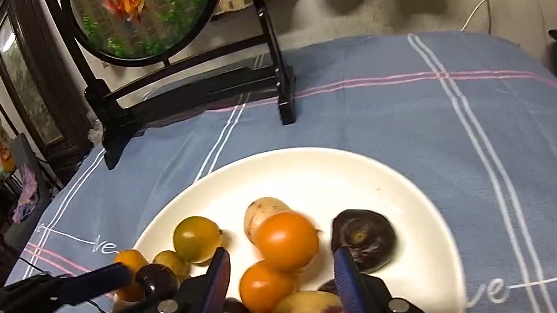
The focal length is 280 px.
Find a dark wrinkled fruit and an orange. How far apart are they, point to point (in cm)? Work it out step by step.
Dark wrinkled fruit: at (364, 239), depth: about 17.2 cm
Orange: at (288, 242), depth: about 16.6 cm
Offset in the image plane: about 5.0 cm
Depth offset = 17.2 - 16.6 = 0.6 cm
Distance = sqrt(offset in the image plane^2 + depth offset^2) = sqrt(5.0^2 + 0.6^2) = 5.0 cm
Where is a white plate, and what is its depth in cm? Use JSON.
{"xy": [310, 179], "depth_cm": 23.7}
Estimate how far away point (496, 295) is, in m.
0.130
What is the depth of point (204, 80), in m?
0.402
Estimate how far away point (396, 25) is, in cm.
80.8
